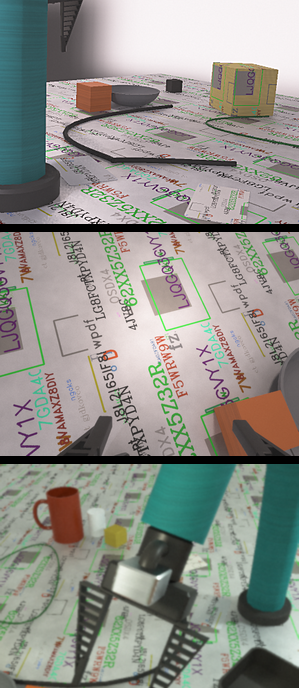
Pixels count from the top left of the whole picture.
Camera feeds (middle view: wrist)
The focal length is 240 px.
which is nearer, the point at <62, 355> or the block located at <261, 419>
the block located at <261, 419>
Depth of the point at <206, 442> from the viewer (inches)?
9.0 inches
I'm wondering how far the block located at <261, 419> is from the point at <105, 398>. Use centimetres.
14.0 centimetres
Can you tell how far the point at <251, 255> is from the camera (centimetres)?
32.7 centimetres
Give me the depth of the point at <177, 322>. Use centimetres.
27.0 centimetres
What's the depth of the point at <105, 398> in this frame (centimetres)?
22.7 centimetres
